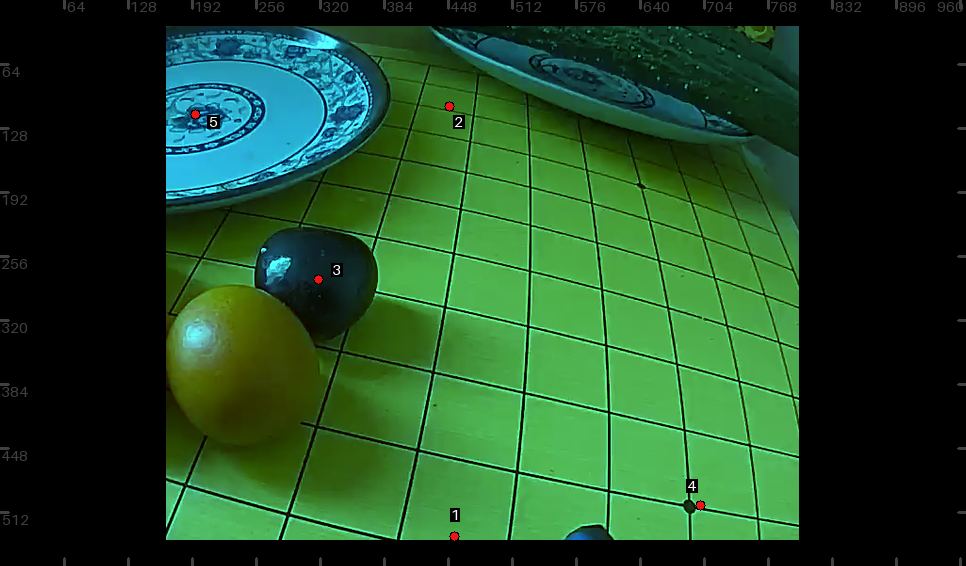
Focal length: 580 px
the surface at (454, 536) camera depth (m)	0.113
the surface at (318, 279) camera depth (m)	0.124
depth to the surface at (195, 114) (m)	0.196
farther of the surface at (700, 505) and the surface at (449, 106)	surface at (449, 106)
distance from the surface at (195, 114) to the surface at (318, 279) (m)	0.120
